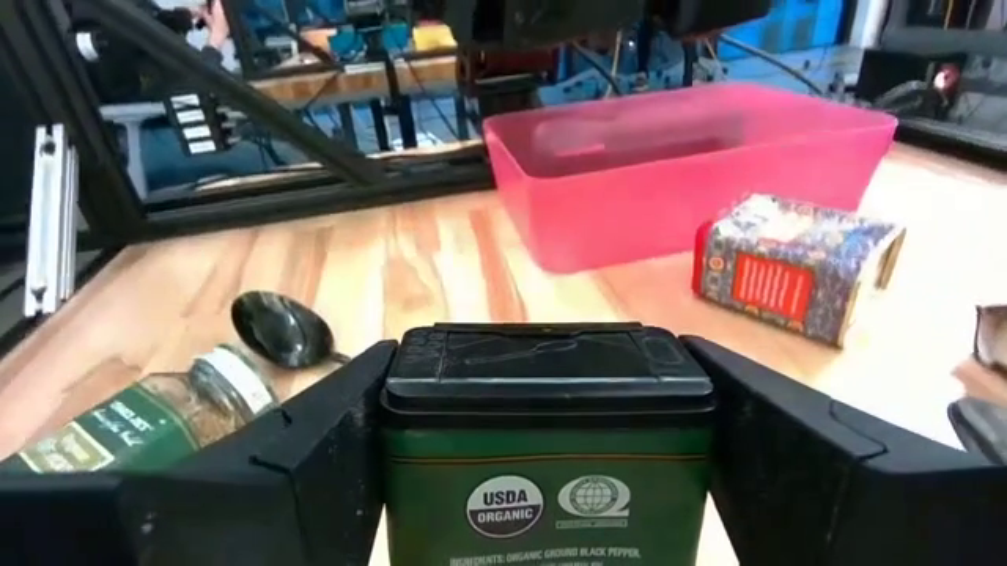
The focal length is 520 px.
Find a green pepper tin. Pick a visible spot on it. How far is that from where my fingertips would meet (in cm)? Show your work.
Where the fingertips would meet: pixel (551, 367), depth ≈ 10.9 cm
Green pepper tin: pixel (546, 458), depth ≈ 8.2 cm
Ahead = object depth - fingertip depth = 8.2 - 10.9 = -2.7 cm
Right of the fingertips ≈ -0.3 cm
Down from the fingertips ≈ 1.0 cm
Distance = √(ahead² + right² + down²) = √((-2.7)² + (-0.3)² + 1.0²) = 2.9 cm
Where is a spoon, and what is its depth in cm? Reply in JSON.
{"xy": [280, 329], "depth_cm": 26.9}
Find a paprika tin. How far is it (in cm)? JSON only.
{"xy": [795, 268], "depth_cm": 24.5}
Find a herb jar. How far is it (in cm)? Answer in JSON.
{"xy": [134, 411], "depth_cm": 19.0}
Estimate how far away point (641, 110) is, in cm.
47.8
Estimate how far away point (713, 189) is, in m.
0.321
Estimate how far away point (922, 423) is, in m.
0.204
